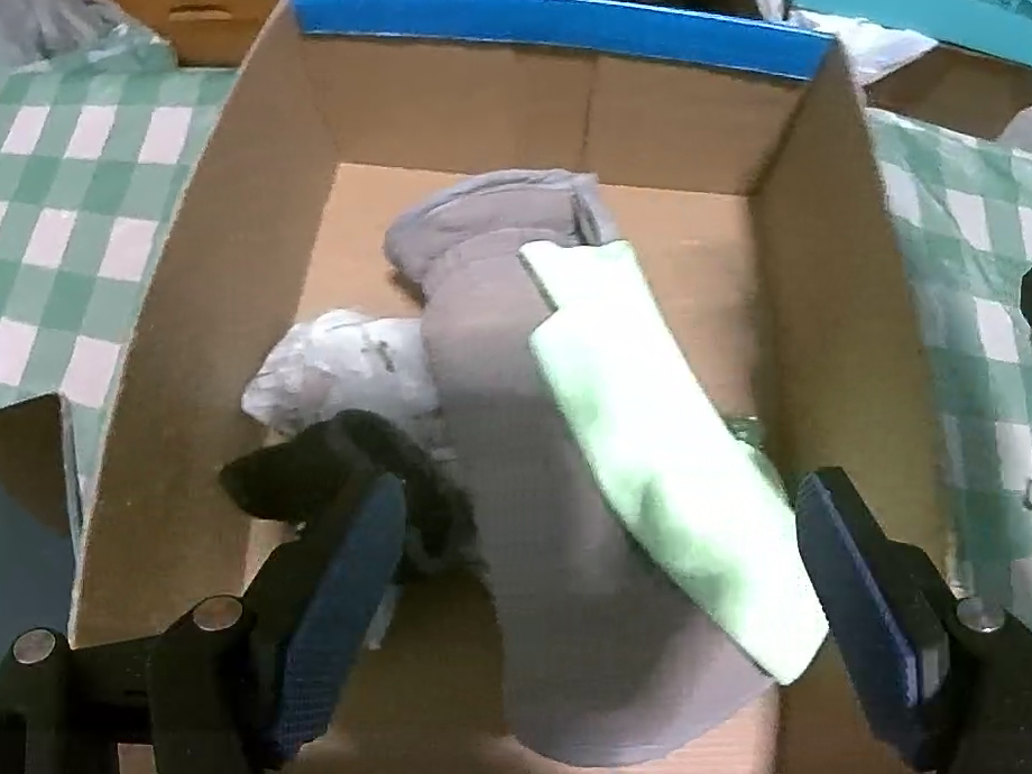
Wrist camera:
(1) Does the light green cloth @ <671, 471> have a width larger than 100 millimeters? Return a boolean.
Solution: False
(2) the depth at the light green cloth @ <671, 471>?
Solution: 21.1 centimeters.
